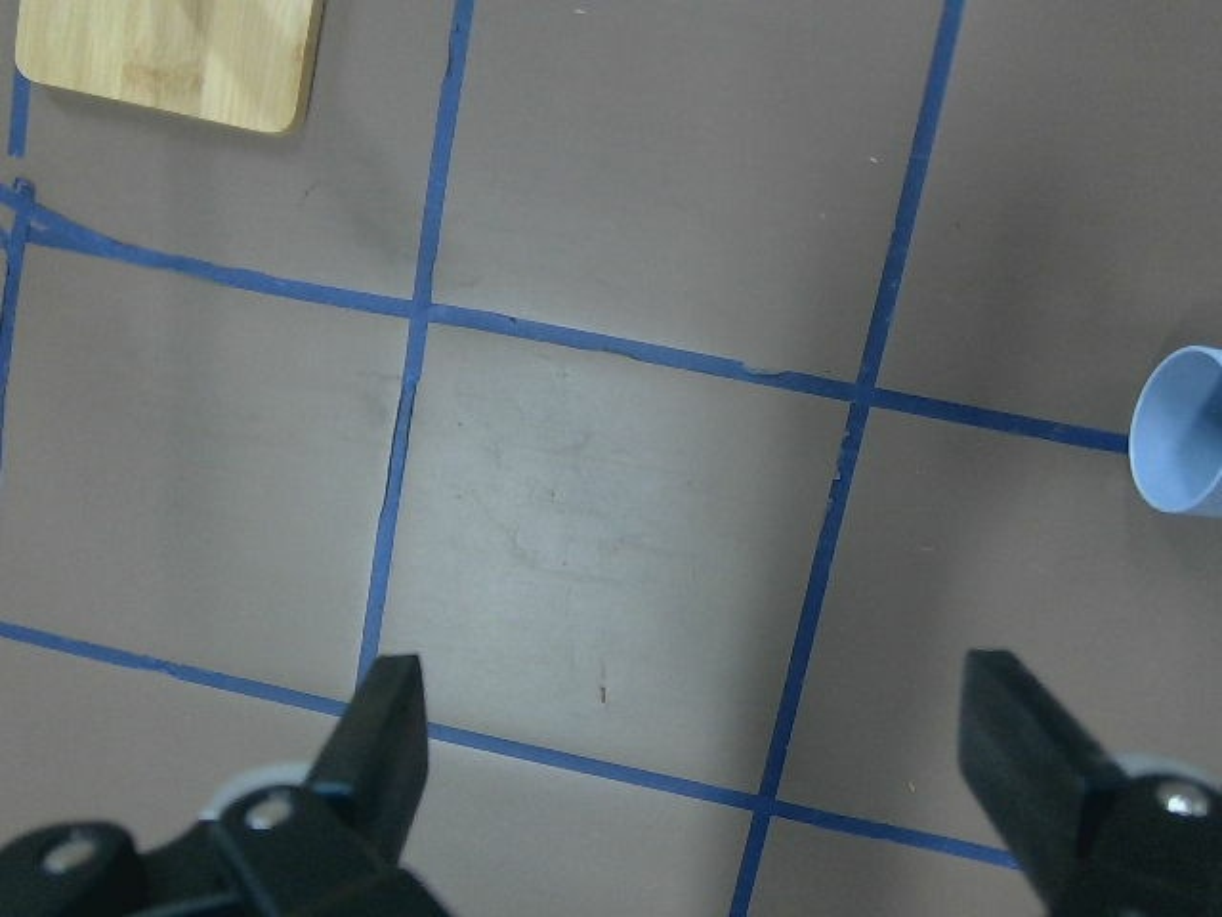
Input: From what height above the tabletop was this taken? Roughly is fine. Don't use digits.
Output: forty-eight centimetres
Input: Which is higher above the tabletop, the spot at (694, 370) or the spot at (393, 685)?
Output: the spot at (393, 685)
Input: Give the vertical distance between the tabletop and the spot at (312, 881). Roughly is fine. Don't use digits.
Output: forty-one centimetres
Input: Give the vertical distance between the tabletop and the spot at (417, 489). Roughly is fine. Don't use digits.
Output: zero centimetres
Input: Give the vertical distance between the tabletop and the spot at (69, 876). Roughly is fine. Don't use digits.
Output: forty-one centimetres
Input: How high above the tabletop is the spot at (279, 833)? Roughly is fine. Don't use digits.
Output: forty centimetres
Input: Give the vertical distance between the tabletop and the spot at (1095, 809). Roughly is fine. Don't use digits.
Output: thirty-eight centimetres
